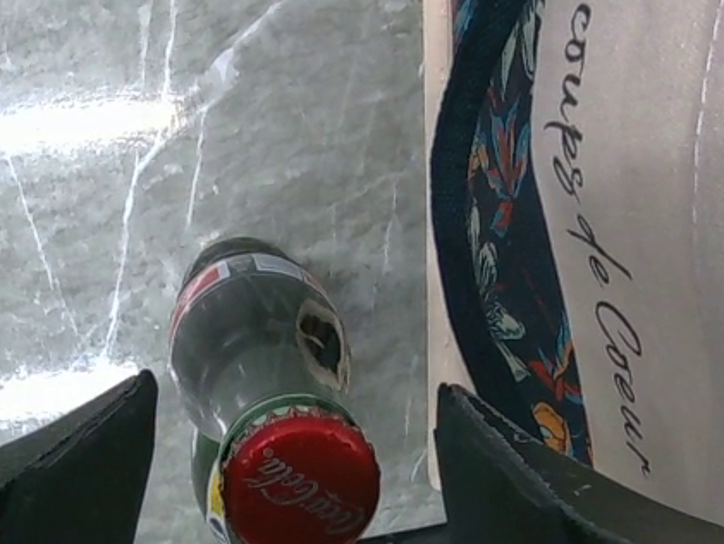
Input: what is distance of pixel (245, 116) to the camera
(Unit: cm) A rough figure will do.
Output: ~34 centimeters
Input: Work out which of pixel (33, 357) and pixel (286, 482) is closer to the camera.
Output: Pixel (286, 482)
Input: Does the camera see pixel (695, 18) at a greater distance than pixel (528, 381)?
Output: No
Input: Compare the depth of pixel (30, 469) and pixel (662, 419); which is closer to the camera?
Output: Pixel (30, 469)
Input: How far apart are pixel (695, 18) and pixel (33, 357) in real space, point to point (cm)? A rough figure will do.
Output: ~31 centimeters
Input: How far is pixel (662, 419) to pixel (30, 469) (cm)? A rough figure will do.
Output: ~15 centimeters
